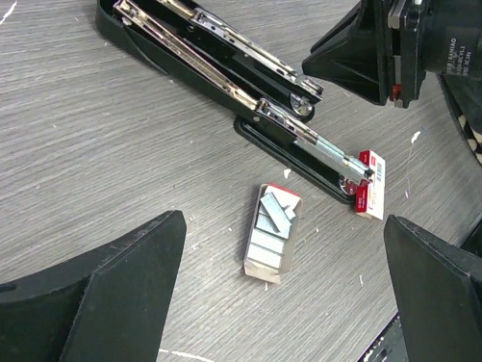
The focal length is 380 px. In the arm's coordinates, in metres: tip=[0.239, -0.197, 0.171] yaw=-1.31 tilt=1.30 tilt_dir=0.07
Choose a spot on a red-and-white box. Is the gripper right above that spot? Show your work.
Red-and-white box: pixel (370, 193)
Spot straight below the gripper: (156, 261)
Error right in the picture: about 0.204 m
Error up in the picture: about 0.085 m
Picture right, in the arm's axes = (cos(yaw), sin(yaw)) = (cos(-1.31), sin(-1.31)) = (0.258, -0.966)
Picture up, in the arm's axes = (-sin(yaw), cos(yaw)) = (0.966, 0.258)
Move = error right * picture right + error up * picture up = 0.204 * (0.258, -0.966) + 0.085 * (0.966, 0.258) = (0.135, -0.175) m
Goal = tip + move = (0.239, -0.197) + (0.135, -0.175) = (0.374, -0.372) m
Length of the move = sqrt(0.135^2 + (-0.175)^2) = 0.221 m
Lined up (within 0.02 m)? 0.221 >= 0.02, so no
